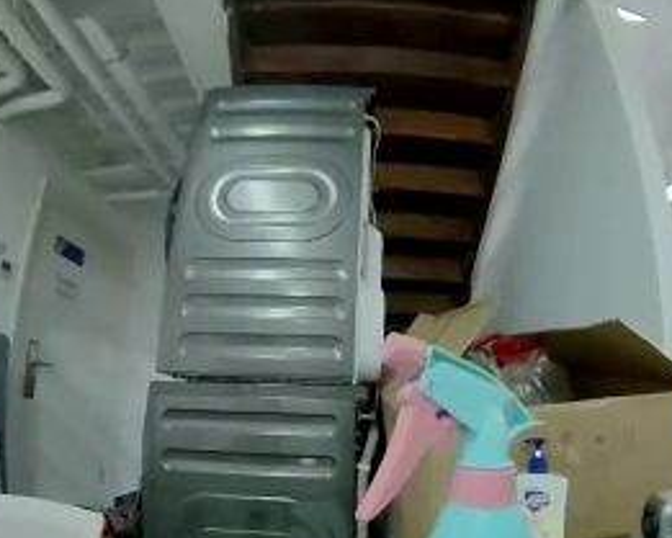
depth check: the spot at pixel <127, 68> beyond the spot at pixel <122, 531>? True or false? True.
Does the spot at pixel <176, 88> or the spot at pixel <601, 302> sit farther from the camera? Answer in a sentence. Comparing the spot at pixel <176, 88> with the spot at pixel <601, 302>, the object at greater depth is the spot at pixel <176, 88>.
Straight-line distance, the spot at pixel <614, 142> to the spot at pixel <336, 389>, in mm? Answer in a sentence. The distance from the spot at pixel <614, 142> to the spot at pixel <336, 389> is 1164 mm.
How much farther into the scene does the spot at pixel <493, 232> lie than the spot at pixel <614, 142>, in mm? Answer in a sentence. The range offset of the spot at pixel <493, 232> beyond the spot at pixel <614, 142> is 1177 mm.
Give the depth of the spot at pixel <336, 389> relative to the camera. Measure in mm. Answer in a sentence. The spot at pixel <336, 389> has a depth from the camera of 827 mm.
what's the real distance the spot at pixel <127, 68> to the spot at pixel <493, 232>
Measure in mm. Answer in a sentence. Taking depth into account, the spot at pixel <127, 68> and the spot at pixel <493, 232> are 2095 mm apart.
